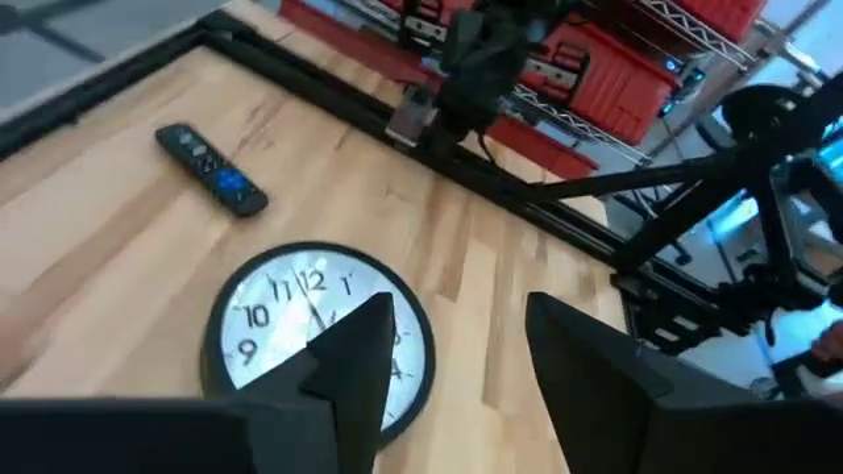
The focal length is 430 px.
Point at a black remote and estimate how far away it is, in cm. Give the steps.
Pixel: (224, 179)
Endpoints: (165, 127), (258, 212)
Span in the image = √((258 − 165)² + (212 − 127)²) = 126 px
Physical span ≈ 13.9 cm
Depth = focal length × physical span ÷ span in the image = 430 × 13.9 ÷ 126 = 47.4 cm
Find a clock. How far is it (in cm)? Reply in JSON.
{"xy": [294, 290], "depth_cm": 43.0}
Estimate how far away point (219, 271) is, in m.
0.40
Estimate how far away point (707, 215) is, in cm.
61.2
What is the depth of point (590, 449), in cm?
7.5
